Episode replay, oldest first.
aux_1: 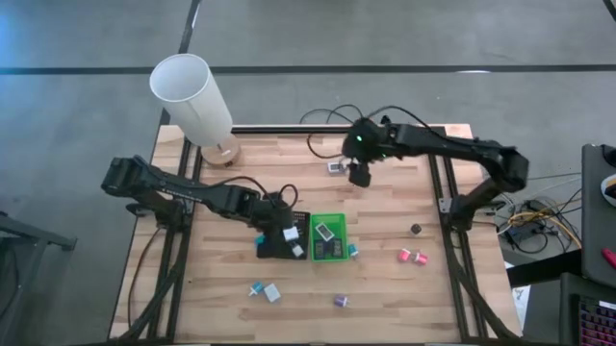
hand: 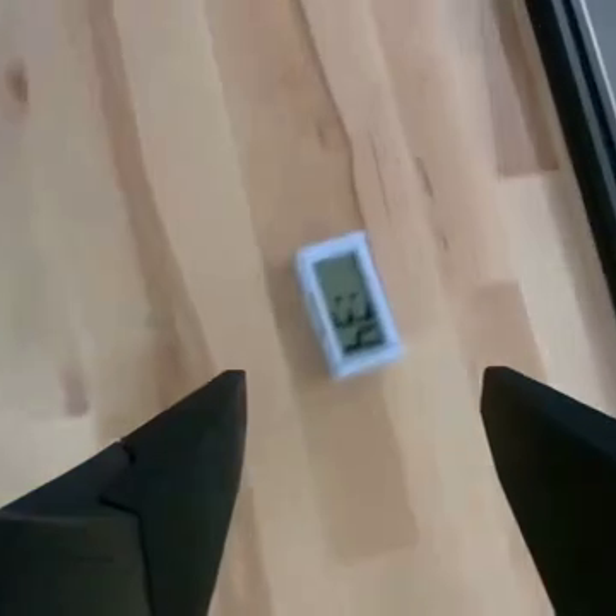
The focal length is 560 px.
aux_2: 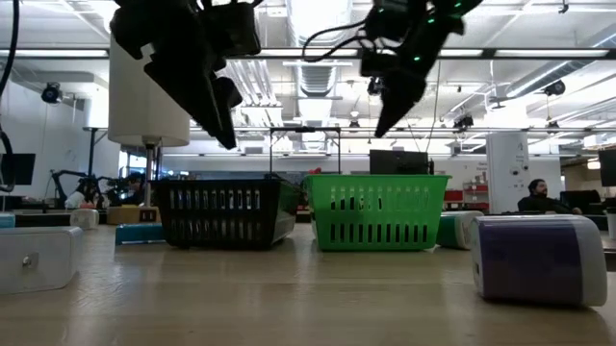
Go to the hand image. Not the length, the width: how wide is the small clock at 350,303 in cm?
3.6 centimetres

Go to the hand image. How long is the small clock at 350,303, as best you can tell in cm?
6.3 centimetres

